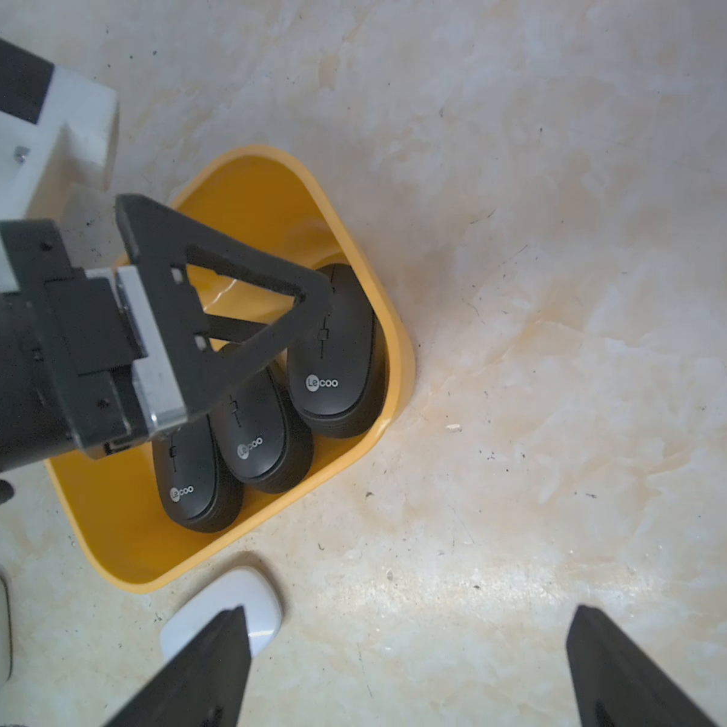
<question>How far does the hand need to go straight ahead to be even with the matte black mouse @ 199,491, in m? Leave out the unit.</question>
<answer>0.132</answer>
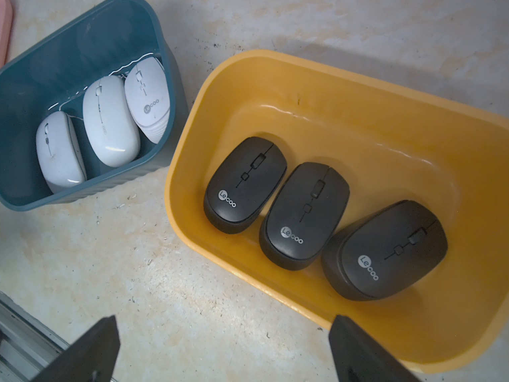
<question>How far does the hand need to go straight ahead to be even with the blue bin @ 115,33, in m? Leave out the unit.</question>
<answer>0.227</answer>
